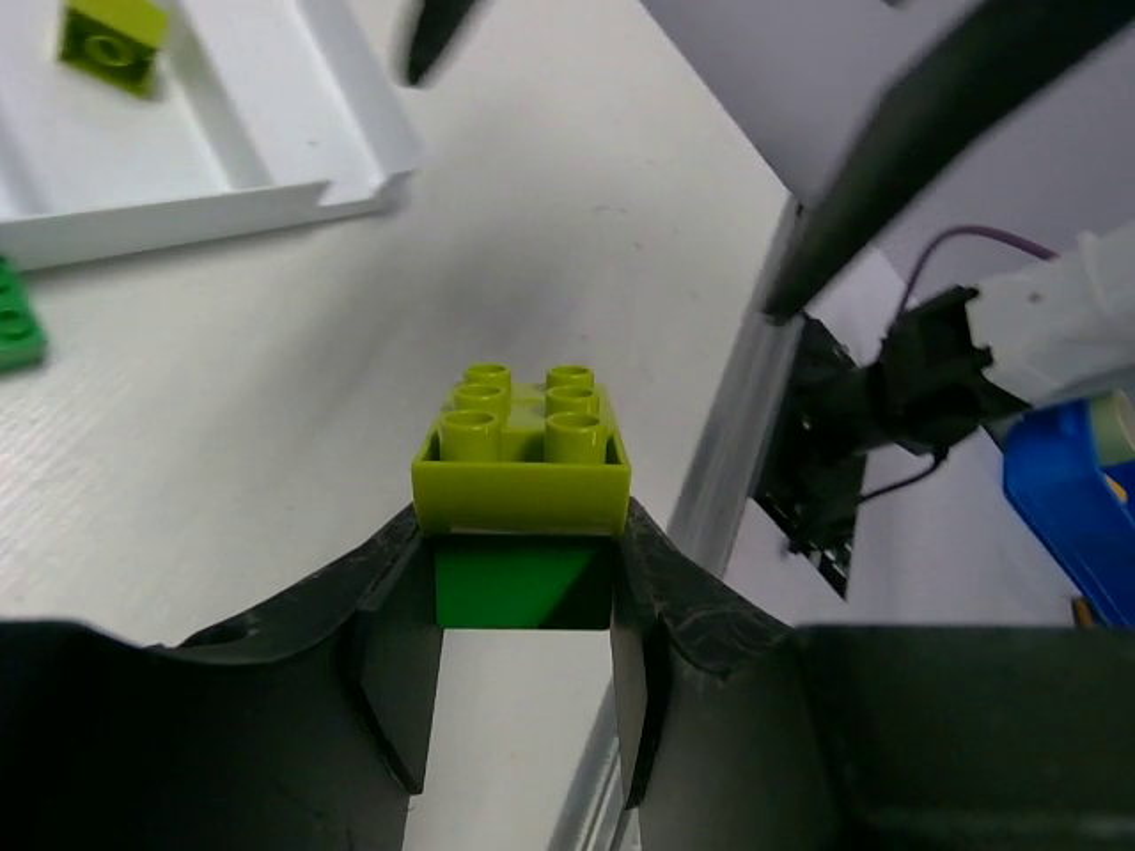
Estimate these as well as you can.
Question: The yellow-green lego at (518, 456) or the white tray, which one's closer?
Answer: The yellow-green lego is nearer the lens.

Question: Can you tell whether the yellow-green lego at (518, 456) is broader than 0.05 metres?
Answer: no

